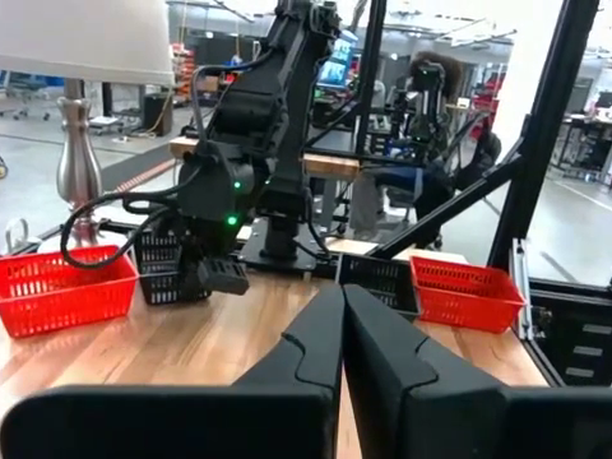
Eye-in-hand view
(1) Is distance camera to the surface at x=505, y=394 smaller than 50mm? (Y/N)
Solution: Y
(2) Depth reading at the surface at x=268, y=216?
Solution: I'd say 699mm.
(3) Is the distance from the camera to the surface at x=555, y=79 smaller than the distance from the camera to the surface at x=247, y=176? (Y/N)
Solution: N
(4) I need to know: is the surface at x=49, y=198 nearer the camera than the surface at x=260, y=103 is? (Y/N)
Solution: N
